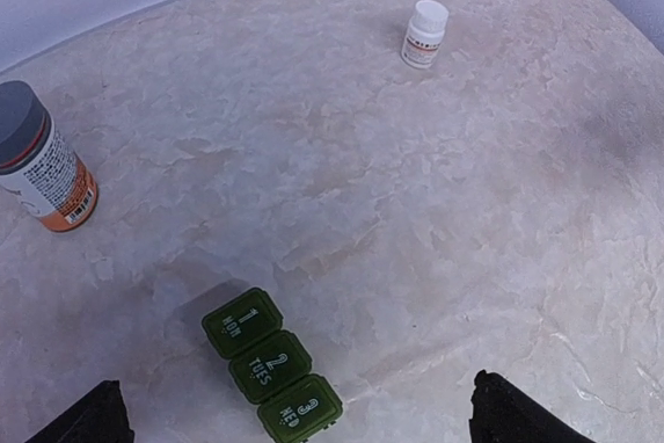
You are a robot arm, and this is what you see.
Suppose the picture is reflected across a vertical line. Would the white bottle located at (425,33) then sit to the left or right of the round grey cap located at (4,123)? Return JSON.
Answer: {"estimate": "left"}
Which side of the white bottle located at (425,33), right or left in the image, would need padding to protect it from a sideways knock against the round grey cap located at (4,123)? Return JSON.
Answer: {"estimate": "left"}
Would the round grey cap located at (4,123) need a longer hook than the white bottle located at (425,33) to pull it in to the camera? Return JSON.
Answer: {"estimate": "no"}
